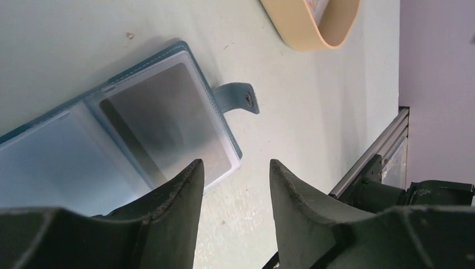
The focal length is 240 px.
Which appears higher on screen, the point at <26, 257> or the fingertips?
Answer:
The fingertips.
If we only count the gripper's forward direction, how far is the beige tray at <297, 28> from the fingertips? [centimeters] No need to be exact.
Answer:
12 cm.
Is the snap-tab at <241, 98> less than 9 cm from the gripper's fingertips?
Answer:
Yes.
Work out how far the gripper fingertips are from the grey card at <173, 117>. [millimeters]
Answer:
49 mm.
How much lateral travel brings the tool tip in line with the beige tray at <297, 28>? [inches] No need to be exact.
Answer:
Right 2 in.
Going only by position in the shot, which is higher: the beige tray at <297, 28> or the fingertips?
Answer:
The beige tray at <297, 28>.
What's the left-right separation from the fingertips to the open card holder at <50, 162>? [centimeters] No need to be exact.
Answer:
Left 9 cm.
